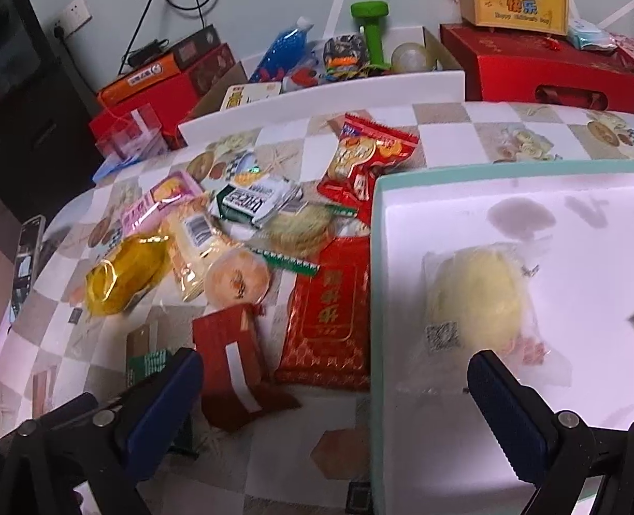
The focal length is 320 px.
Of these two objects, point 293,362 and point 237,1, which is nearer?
point 293,362

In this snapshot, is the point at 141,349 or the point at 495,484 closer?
the point at 495,484

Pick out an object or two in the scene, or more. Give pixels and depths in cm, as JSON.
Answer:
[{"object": "white board", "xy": [327, 104], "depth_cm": 36.9}, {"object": "white tray", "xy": [378, 307], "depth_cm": 17.8}, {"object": "table stand red gift boxes", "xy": [550, 68], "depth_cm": 30.9}, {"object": "green dumbbell", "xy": [371, 27], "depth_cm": 48.6}, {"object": "wrapped yellow pastry", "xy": [477, 301], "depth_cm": 14.0}]

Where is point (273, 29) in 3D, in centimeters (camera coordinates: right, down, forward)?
(-10.0, -48.4, 55.0)

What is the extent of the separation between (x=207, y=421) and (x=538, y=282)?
0.753 feet

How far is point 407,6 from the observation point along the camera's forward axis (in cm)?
47.2

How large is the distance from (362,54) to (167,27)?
46.1cm

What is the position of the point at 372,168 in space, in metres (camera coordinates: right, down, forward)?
(0.041, -0.067, 0.232)

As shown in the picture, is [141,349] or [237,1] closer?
[141,349]

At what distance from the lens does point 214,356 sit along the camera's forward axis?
182 mm

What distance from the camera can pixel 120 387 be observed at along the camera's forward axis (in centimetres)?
21.1

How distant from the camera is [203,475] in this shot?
157 mm

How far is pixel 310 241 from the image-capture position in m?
0.223

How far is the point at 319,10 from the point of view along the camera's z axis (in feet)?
1.665

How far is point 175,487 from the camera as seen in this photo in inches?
6.05

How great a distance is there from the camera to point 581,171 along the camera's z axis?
194 millimetres

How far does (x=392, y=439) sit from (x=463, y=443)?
3.8 centimetres

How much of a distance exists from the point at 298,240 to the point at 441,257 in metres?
0.100
